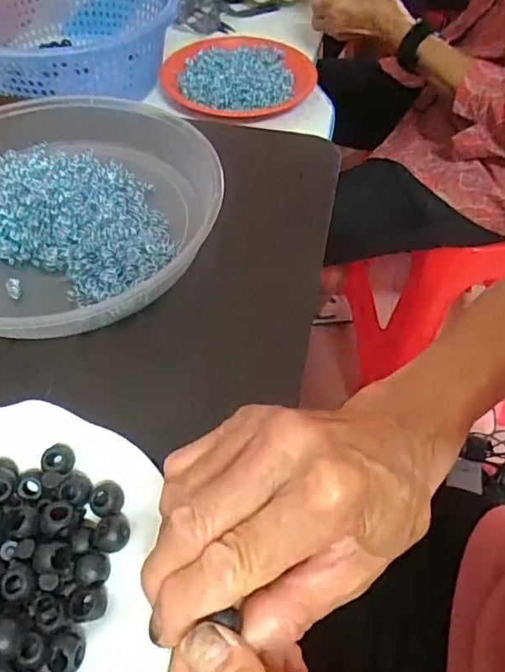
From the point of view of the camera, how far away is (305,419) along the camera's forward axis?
20.5 cm

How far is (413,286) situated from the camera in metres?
0.881

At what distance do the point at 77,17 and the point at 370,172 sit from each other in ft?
1.593

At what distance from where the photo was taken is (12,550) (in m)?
0.244

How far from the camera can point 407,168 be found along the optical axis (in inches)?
29.10

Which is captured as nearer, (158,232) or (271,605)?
(271,605)

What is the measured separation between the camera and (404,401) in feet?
0.861

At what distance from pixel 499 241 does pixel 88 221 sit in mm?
631

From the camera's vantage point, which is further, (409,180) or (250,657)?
(409,180)

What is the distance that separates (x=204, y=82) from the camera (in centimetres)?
68.4

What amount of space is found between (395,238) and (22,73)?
51.7 cm

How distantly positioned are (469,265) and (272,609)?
744mm

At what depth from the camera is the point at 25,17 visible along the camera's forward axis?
29.78 inches

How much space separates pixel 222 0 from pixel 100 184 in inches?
24.52

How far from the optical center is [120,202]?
0.402 m

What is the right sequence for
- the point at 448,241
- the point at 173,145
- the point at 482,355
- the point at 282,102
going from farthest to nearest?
the point at 448,241, the point at 282,102, the point at 173,145, the point at 482,355

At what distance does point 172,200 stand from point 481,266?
1.906ft

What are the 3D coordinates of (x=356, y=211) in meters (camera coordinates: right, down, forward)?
(0.136, -0.164, 0.720)

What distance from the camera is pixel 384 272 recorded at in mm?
1286

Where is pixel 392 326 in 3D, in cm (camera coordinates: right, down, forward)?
(24.2, -1.8, 95.8)

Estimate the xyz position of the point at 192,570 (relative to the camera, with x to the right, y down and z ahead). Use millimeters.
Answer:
(-21, 81, 193)

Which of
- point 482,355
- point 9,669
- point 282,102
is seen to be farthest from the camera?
point 282,102
